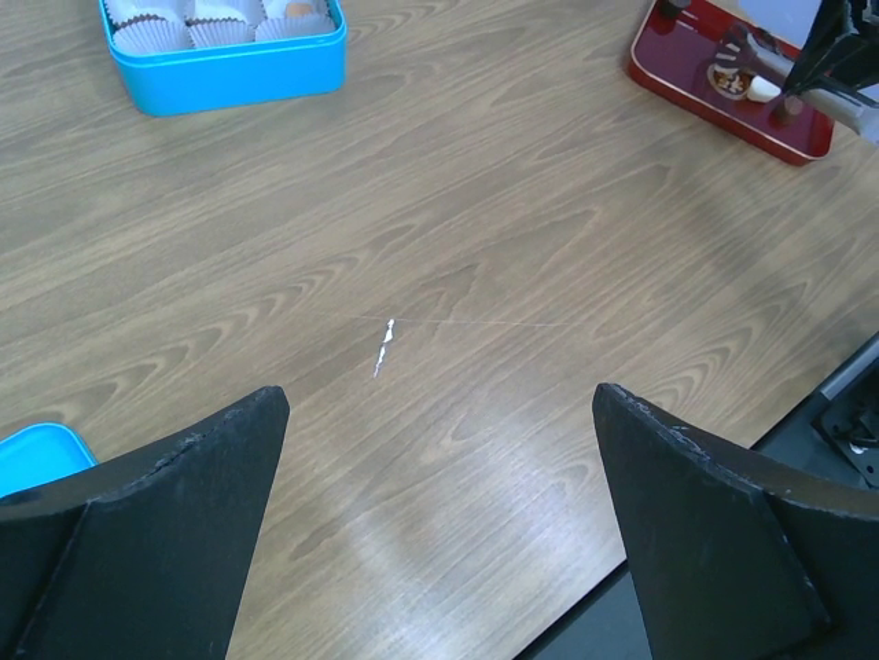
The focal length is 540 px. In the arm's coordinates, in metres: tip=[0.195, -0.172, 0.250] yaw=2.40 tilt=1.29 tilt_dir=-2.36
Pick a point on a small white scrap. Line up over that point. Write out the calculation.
Small white scrap: pixel (389, 333)
Where the gripper would land: (378, 495)
Gap right in the image ≈ 0.003 m
Gap up in the image ≈ 0.122 m
Image right, in the arm's axes = (cos(yaw), sin(yaw)) = (cos(2.40), sin(2.40)) = (-0.737, 0.675)
Image up, in the arm's axes = (-sin(yaw), cos(yaw)) = (-0.675, -0.737)
Move = gap right × image right + gap up × image up = 0.003 × (-0.737, 0.675) + 0.122 × (-0.675, -0.737) = (-0.085, -0.088) m
New position = tip + move = (0.195, -0.172) + (-0.085, -0.088) = (0.110, -0.260) m
Distance to move = √((-0.085)² + (-0.088)²) = 0.122 m
Lined up before the move (within 0.02 m)? 0.122 ≥ 0.02, so no
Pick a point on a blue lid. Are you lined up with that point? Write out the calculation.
Blue lid: pixel (41, 454)
Where the gripper would land: (378, 495)
Gap right in the image ≈ -0.216 m
Gap up in the image ≈ 0.020 m
Image right, in the arm's axes = (cos(yaw), sin(yaw)) = (cos(2.40), sin(2.40)) = (-0.737, 0.675)
Image up, in the arm's axes = (-sin(yaw), cos(yaw)) = (-0.675, -0.737)
Move = gap right × image right + gap up × image up = -0.216 × (-0.737, 0.675) + 0.020 × (-0.675, -0.737) = (0.146, -0.161) m
New position = tip + move = (0.195, -0.172) + (0.146, -0.161) = (0.341, -0.333) m
Distance to move = √(0.146² + (-0.161)²) = 0.217 m
Lined up (within 0.02 m)? 0.217 ≥ 0.02, so no
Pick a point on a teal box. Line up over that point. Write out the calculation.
Teal box: pixel (199, 79)
Where the gripper would land: (378, 495)
Gap right in the image ≈ -0.161 m
Gap up in the image ≈ 0.314 m
Image right, in the arm's axes = (cos(yaw), sin(yaw)) = (cos(2.40), sin(2.40)) = (-0.737, 0.675)
Image up, in the arm's axes = (-sin(yaw), cos(yaw)) = (-0.675, -0.737)
Move = gap right × image right + gap up × image up = -0.161 × (-0.737, 0.675) + 0.314 × (-0.675, -0.737) = (-0.093, -0.340) m
New position = tip + move = (0.195, -0.172) + (-0.093, -0.340) = (0.102, -0.512) m
Distance to move = √((-0.093)² + (-0.340)²) = 0.352 m
Lined up before the move (within 0.02 m)? 0.352 ≥ 0.02, so no
